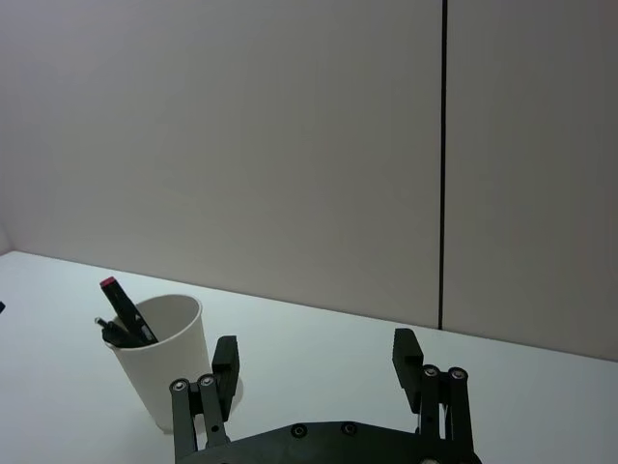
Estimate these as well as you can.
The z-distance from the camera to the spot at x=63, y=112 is 591 millimeters.
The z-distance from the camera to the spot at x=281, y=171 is 467 millimeters.
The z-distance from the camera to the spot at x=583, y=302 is 374 millimeters.
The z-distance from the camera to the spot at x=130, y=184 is 595 millimeters.
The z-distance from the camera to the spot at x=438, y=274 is 434 millimeters.
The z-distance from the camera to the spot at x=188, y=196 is 553 millimeters.
